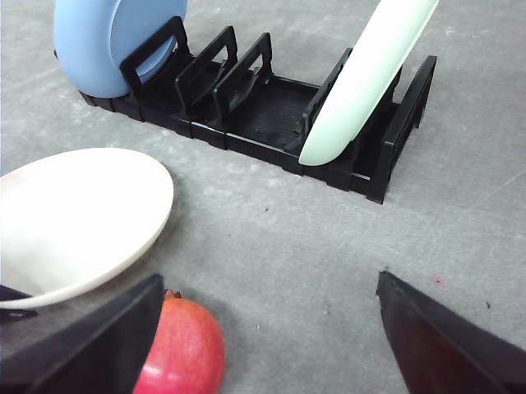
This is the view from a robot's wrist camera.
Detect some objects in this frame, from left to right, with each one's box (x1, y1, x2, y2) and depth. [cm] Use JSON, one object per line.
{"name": "white plate", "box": [0, 148, 173, 309], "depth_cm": 37.9}
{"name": "white plate", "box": [53, 0, 187, 98], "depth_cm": 36.5}
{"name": "black dish rack", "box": [81, 16, 437, 204], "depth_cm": 36.1}
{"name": "red pomegranate", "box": [134, 290, 225, 394], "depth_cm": 22.3}
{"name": "white plate", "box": [299, 0, 438, 166], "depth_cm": 21.7}

